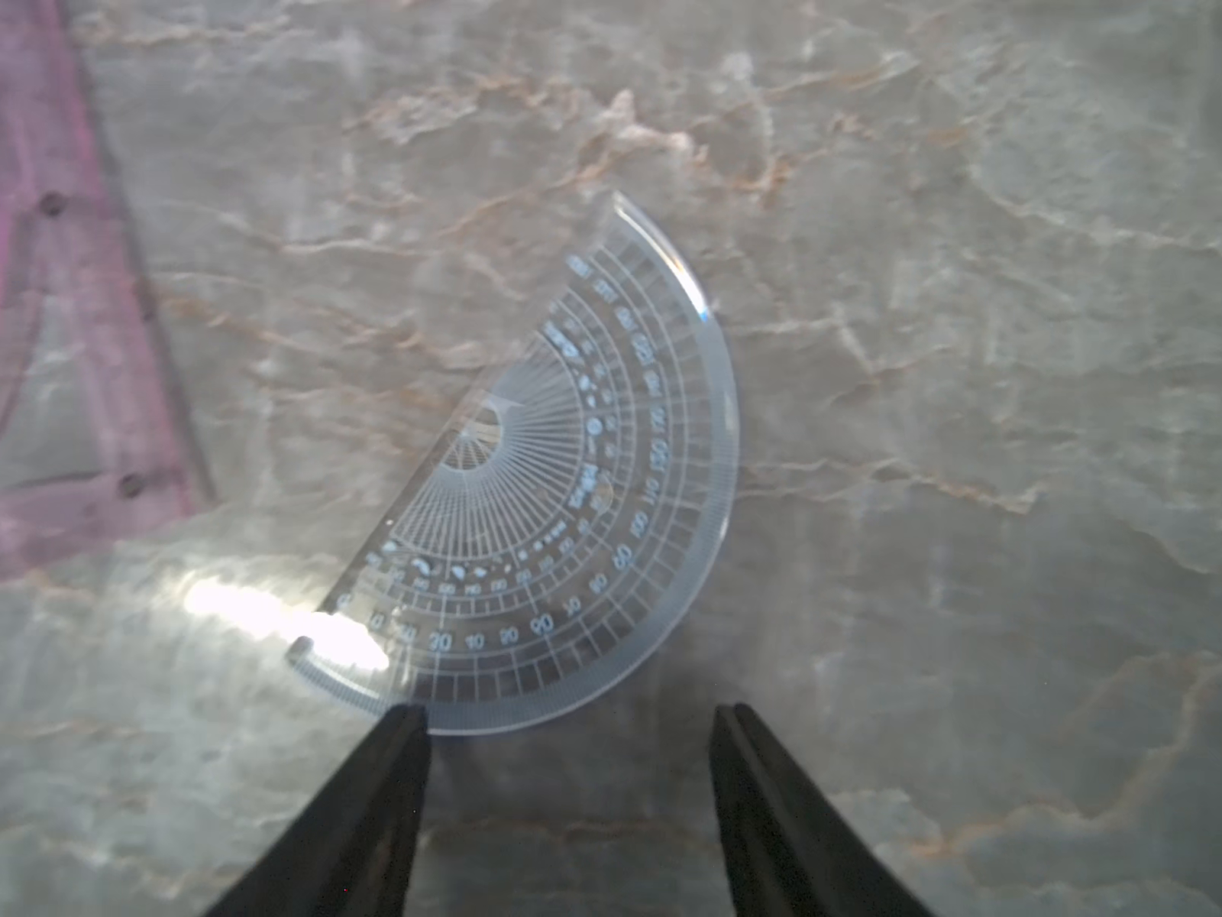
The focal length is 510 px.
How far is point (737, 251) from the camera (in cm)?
10.4
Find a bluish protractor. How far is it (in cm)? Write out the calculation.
Position in the image: (583, 516)
Edge pixels: (447, 425), (693, 600)
Span in pixels = √((693 - 447)² + (600 - 425)²) = 302 px
Actual span ≈ 5.8 cm
Depth = focal length · actual span / span in pixels = 510 · 5.8 / 302 = 9.8 cm
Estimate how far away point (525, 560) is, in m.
0.100
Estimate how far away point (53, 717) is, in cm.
9.4
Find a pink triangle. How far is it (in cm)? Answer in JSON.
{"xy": [101, 318], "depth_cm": 9.7}
